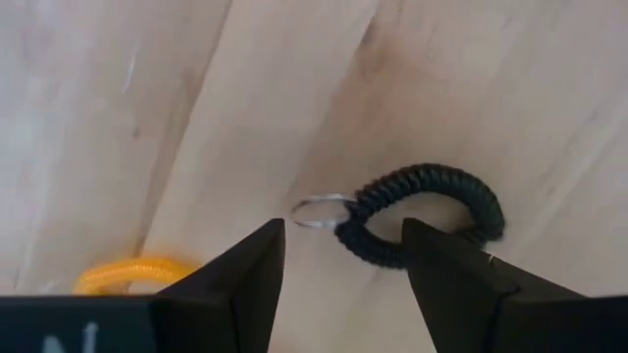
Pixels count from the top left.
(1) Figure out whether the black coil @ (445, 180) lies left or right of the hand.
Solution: right
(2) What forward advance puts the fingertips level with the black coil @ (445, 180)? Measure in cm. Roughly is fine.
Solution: 2
